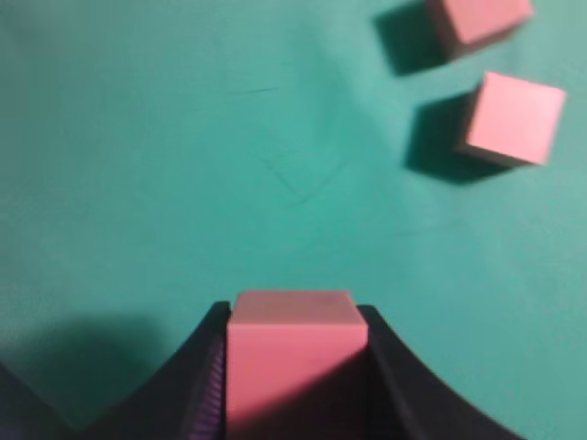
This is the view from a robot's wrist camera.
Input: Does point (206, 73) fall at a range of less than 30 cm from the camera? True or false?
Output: True
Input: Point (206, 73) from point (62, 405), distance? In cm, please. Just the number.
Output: 18.8
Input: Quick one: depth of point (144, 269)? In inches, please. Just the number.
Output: 9.1
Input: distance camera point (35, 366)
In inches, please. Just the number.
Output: 9.4
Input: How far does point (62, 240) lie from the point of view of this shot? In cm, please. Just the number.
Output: 23.6
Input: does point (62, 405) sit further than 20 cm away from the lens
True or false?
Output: True
